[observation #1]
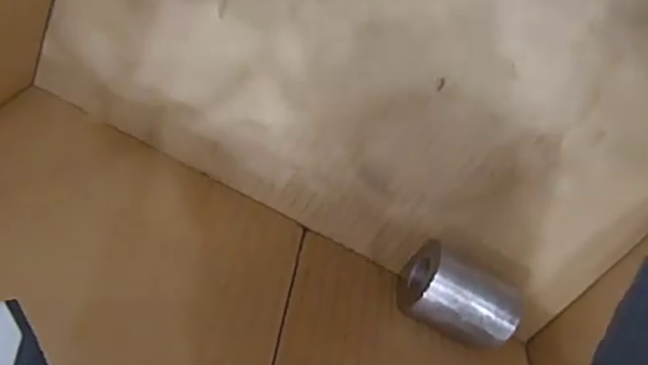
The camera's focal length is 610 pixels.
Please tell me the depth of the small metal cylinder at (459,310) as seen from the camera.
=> approx. 28 centimeters
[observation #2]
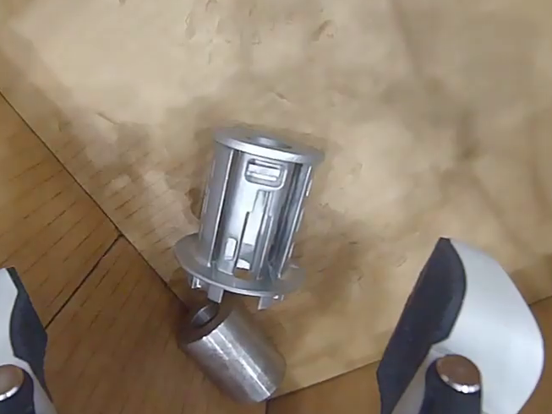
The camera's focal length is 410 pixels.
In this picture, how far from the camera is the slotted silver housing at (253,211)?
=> approx. 16 centimeters
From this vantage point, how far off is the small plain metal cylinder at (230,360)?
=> approx. 20 centimeters
